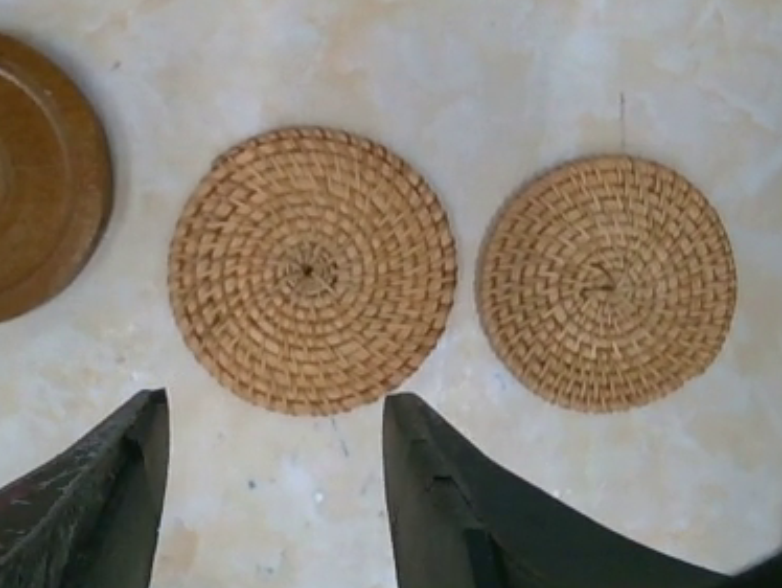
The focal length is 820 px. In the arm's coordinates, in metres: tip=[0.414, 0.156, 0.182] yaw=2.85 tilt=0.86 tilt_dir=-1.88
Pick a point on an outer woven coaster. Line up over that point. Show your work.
Outer woven coaster: pixel (603, 281)
Spot straight below the gripper: (266, 337)
Gap right in the image ≈ 0.126 m
Gap up in the image ≈ 0.022 m
Image right, in the arm's axes = (cos(yaw), sin(yaw)) = (cos(2.85), sin(2.85)) = (-0.958, 0.287)
Image up, in the arm's axes = (-sin(yaw), cos(yaw)) = (-0.287, -0.958)
Move = gap right × image right + gap up × image up = 0.126 × (-0.958, 0.287) + 0.022 × (-0.287, -0.958) = (-0.127, 0.015) m
Goal = tip + move = (0.414, 0.156) + (-0.127, 0.015) = (0.287, 0.171) m
Distance to move = √((-0.127)² + 0.015²) = 0.128 m
Lined up before moving (within 0.02 m)? 0.128 ≥ 0.02, so no
